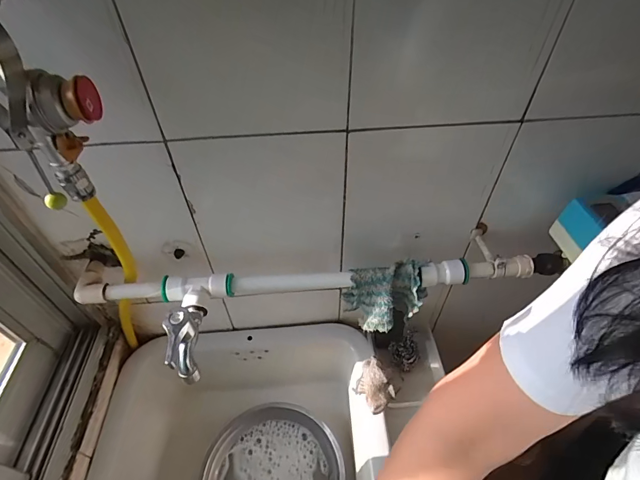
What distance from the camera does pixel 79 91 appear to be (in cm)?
28.7

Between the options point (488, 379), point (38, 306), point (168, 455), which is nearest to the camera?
point (488, 379)

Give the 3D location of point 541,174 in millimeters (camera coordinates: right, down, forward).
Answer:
(306, -91, 504)

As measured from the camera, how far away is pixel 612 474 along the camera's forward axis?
1.275 ft

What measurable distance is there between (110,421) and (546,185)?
0.88 m

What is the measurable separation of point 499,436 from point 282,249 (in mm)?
392

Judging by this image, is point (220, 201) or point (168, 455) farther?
point (168, 455)

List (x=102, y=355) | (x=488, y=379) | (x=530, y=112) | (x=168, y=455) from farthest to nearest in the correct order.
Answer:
1. (x=168, y=455)
2. (x=102, y=355)
3. (x=530, y=112)
4. (x=488, y=379)

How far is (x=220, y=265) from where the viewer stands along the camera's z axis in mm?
597

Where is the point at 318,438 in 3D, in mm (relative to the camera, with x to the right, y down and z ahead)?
(-2, 379, 697)

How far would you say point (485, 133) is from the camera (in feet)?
1.41

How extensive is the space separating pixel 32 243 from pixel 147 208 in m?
0.15

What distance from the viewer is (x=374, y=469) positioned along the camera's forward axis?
53.2 centimetres

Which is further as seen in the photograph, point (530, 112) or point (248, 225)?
point (248, 225)

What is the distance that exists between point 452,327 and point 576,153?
1.294 feet

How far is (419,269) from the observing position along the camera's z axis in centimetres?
47.8

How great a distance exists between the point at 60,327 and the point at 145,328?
13.4 cm

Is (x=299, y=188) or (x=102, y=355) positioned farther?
(x=102, y=355)

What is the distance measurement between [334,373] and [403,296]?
1.086ft

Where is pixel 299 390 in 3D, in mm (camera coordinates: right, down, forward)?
(-44, 329, 796)

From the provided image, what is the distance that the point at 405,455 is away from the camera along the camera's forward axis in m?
0.35

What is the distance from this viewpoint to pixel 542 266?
511 millimetres

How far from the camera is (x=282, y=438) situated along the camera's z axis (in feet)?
2.31
